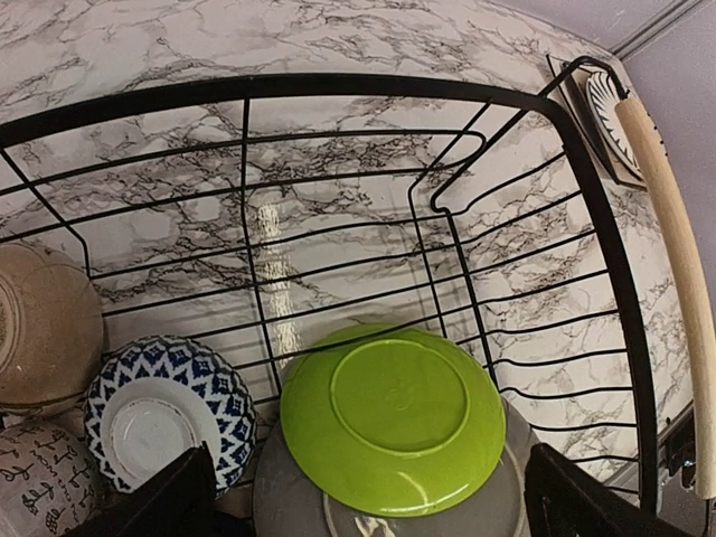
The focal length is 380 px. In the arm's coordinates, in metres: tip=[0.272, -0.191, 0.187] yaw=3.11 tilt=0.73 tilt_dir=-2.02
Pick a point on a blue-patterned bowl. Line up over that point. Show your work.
Blue-patterned bowl: pixel (168, 396)
Going straight down, the gripper lands at: (294, 412)
Offset right in the image ~ -0.071 m
Offset up in the image ~ 0.010 m
Image right, in the arm's axes = (cos(yaw), sin(yaw)) = (cos(3.11), sin(3.11)) = (-1.000, 0.032)
Image up, in the arm's axes = (-sin(yaw), cos(yaw)) = (-0.032, -1.000)
Move = offset right * image right + offset up * image up = -0.071 * (-1.000, 0.032) + 0.010 * (-0.032, -1.000) = (0.071, -0.012) m
New position = tip + move = (0.272, -0.191) + (0.071, -0.012) = (0.343, -0.203) m
Distance to move = sqrt(0.071**2 + (-0.012)**2) = 0.072 m
Lined up to begin with (within 0.02 m)? 0.072 >= 0.02, so no
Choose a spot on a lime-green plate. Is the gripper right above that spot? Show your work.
Lime-green plate: pixel (394, 416)
Going straight down, the gripper lands at: (294, 412)
Offset right in the image ~ 0.056 m
Offset up in the image ~ -0.002 m
Image right, in the arm's axes = (cos(yaw), sin(yaw)) = (cos(3.11), sin(3.11)) = (-1.000, 0.032)
Image up, in the arm's axes = (-sin(yaw), cos(yaw)) = (-0.032, -1.000)
Move = offset right * image right + offset up * image up = 0.056 * (-1.000, 0.032) + (-0.002) * (-0.032, -1.000) = (-0.056, 0.004) m
New position = tip + move = (0.272, -0.191) + (-0.056, 0.004) = (0.216, -0.187) m
Distance to move = sqrt((-0.056)**2 + 0.004**2) = 0.056 m
Lined up (within 0.02 m)? 0.056 >= 0.02, so no
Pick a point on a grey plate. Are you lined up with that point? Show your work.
Grey plate: pixel (292, 508)
Going straight down, the gripper lands at: (294, 412)
Offset right in the image ~ -0.005 m
Offset up in the image ~ -0.055 m
Image right, in the arm's axes = (cos(yaw), sin(yaw)) = (cos(3.11), sin(3.11)) = (-1.000, 0.032)
Image up, in the arm's axes = (-sin(yaw), cos(yaw)) = (-0.032, -1.000)
Move = offset right * image right + offset up * image up = -0.005 * (-1.000, 0.032) + (-0.055) * (-0.032, -1.000) = (0.007, 0.055) m
New position = tip + move = (0.272, -0.191) + (0.007, 0.055) = (0.279, -0.136) m
Distance to move = sqrt(0.007**2 + 0.055**2) = 0.055 m
Lined up (within 0.02 m)? 0.055 >= 0.02, so no
